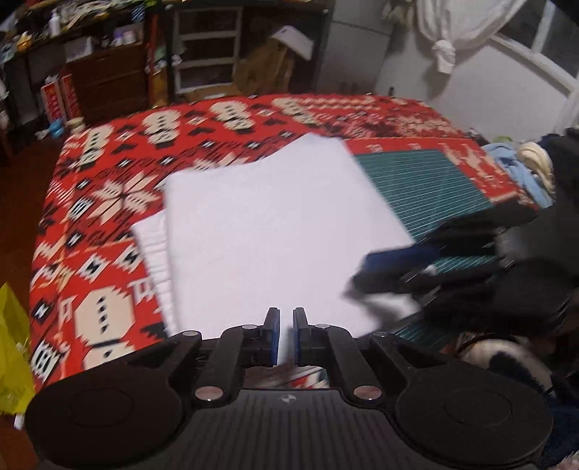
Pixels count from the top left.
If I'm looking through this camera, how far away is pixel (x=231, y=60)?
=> Looks like 151.4 centimetres.
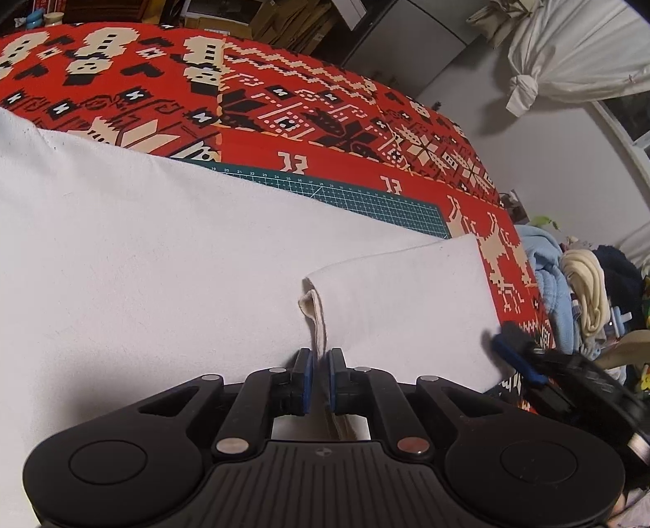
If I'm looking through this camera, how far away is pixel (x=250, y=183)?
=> Looks like 19.3 centimetres.
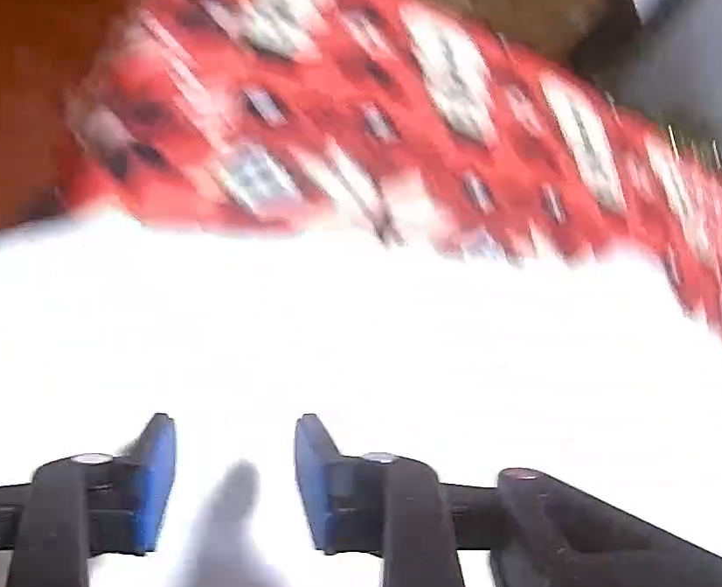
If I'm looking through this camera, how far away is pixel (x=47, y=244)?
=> Looks like 19.1 centimetres.
